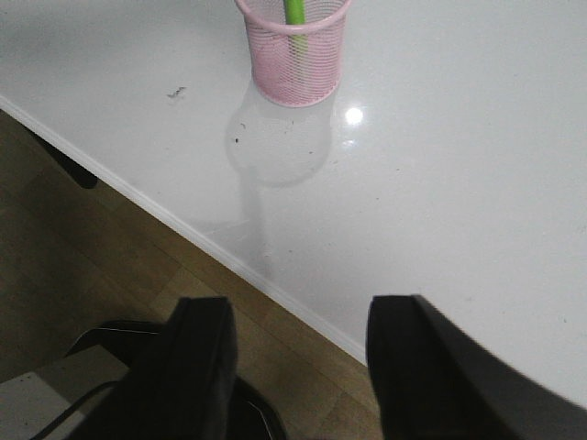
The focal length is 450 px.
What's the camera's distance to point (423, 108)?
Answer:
15.7 inches.
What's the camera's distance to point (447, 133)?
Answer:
15.4 inches.
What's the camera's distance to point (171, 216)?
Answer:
14.5 inches.
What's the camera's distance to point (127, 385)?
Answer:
3.1 inches.
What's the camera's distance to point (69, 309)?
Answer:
46.1 inches.
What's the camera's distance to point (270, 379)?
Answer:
42.4 inches.
